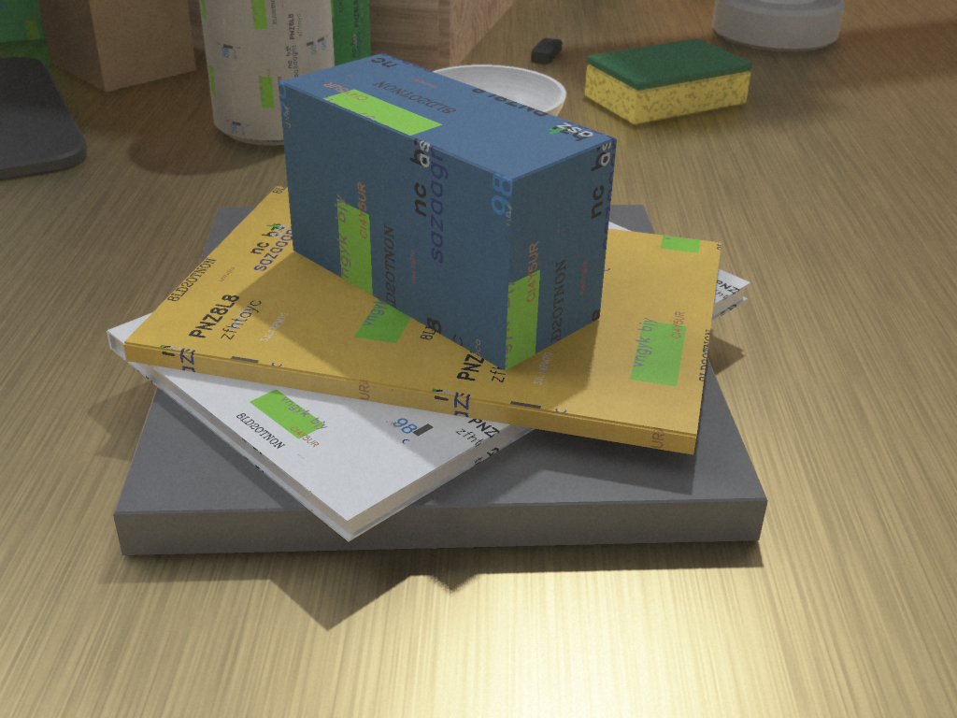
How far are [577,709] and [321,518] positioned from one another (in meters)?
0.112

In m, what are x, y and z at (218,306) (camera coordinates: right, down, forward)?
(-0.115, -0.023, 0.470)

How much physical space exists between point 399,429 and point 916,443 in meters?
0.227

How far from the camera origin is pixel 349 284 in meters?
0.488

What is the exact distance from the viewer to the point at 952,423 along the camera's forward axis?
1.564 ft

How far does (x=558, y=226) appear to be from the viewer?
16.39 inches

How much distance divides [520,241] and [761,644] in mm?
168

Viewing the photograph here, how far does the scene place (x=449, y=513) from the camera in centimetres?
39.4

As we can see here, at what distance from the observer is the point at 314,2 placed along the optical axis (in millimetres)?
686

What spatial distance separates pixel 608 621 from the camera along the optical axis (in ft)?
1.233

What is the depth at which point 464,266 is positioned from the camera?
423mm

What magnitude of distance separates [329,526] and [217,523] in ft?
0.134

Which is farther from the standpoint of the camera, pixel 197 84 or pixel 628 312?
pixel 197 84

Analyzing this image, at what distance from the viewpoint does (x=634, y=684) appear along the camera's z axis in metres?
0.353

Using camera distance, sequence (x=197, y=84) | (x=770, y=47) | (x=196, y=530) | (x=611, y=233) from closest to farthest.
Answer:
(x=196, y=530), (x=611, y=233), (x=197, y=84), (x=770, y=47)

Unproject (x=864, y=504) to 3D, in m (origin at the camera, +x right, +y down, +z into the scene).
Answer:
(0.156, 0.059, 0.430)
